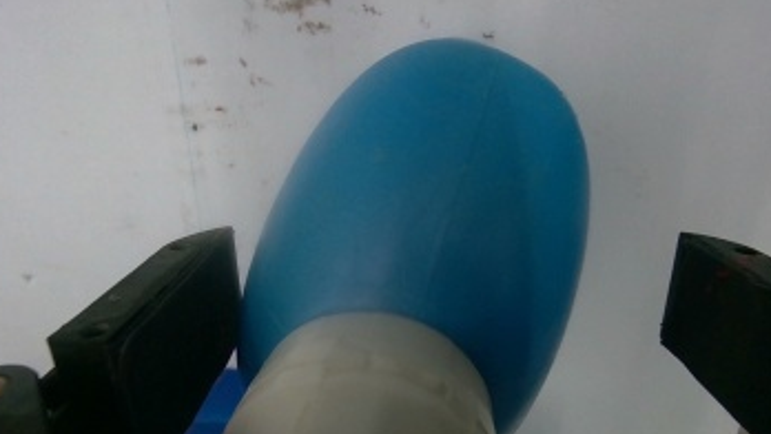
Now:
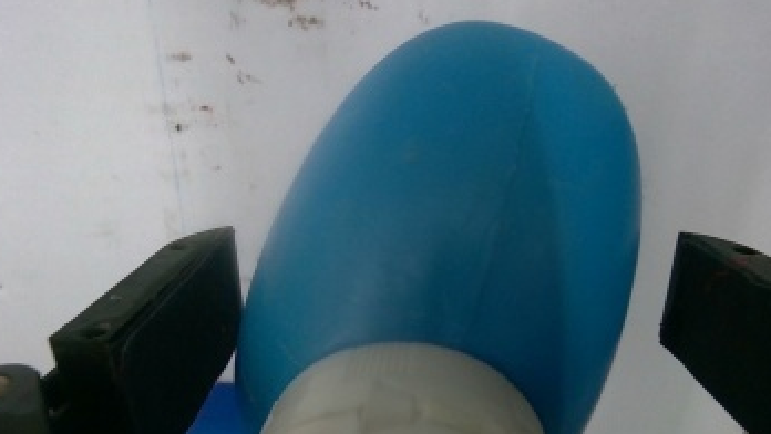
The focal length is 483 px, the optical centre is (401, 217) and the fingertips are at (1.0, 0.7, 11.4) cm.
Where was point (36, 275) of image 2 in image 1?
[63, 266]
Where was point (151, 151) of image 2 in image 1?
[170, 150]
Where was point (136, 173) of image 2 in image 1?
[155, 171]
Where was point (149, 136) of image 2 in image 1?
[168, 135]
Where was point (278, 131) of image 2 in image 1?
[287, 131]
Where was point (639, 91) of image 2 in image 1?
[632, 92]
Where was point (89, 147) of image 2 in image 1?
[112, 146]
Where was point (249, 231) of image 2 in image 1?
[257, 222]
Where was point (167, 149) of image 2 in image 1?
[184, 148]
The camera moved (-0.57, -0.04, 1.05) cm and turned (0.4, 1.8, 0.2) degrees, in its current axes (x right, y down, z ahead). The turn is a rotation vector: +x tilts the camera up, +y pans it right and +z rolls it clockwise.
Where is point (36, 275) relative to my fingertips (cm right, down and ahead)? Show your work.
Same point in image 1: (63, 266)
Lens distortion: small
Corrected for the turn = (63, 266) rotated by (-0.4, -1.8, -0.2) degrees = (40, 272)
Disparity in x = 40 − 36 = 4 px, too small to triangulate
Depth ≈ 25.7 cm
Right of the camera ≈ -19.7 cm
Down from the camera ≈ 3.1 cm
From the fingertips = (right, down, depth) − fingertips = (-19.7, 3.1, 25.7) − (1.0, 0.7, 11.4) = (-20.7, 2.4, 14.3) cm
If I closed now, would that point be between the fingertips? no
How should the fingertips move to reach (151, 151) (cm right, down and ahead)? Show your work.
Same point in image 1: (170, 150)
Lens distortion: small
Corrected for the turn = (170, 150) rotated by (-0.4, -1.8, -0.2) degrees = (151, 153)
Disparity in y = 153 − 151 = 2 px, too small to triangulate
Depth ≈ 22.7 cm
Right of the camera = (x − centre x) × depth / focal length = (151 − 401) × 22.7 / 483 = -11.7 cm
Down from the camera = (y − centre y) × depth / focal length = (151 − 217) × 22.7 / 483 = -3.1 cm
From the fingertips = (right, down, depth) − fingertips = (-11.7, -3.1, 22.7) − (1.0, 0.7, 11.4) = (-12.7, -3.8, 11.3) cm
If I closed now, would that point be between the fingertips? no
